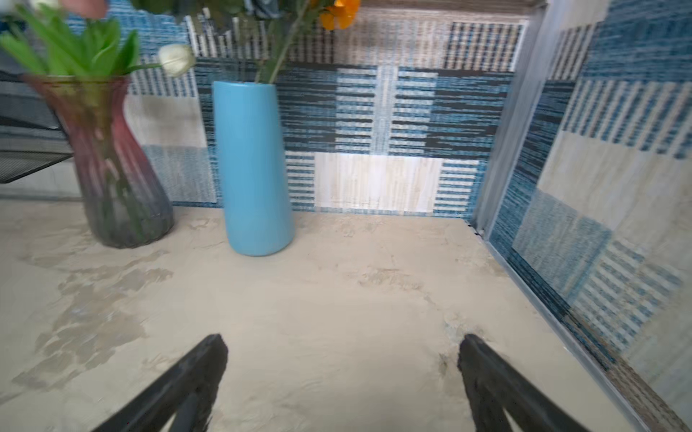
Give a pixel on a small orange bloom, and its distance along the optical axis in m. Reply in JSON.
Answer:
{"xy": [340, 14], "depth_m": 0.318}

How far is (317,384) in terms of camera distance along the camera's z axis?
0.218 metres

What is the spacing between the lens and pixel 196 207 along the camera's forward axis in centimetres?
53.3

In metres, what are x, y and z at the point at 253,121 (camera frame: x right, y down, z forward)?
(-0.105, -0.102, 0.287)

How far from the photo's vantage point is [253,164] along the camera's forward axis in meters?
0.305

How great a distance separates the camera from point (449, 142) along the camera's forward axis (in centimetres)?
46.9

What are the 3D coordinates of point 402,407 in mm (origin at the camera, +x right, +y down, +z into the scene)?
(51, 154, 206)

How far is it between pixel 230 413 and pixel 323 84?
1.439ft

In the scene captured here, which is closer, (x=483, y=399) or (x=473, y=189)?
(x=483, y=399)

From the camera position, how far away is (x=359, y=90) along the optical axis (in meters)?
0.435

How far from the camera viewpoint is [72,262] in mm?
334

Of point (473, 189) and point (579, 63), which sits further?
point (473, 189)

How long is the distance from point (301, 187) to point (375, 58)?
0.262 metres

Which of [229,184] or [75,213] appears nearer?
[229,184]

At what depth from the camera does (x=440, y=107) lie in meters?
0.443

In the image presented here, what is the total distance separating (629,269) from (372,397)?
307 mm

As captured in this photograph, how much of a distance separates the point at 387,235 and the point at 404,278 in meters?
0.103

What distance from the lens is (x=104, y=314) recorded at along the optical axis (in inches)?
10.58
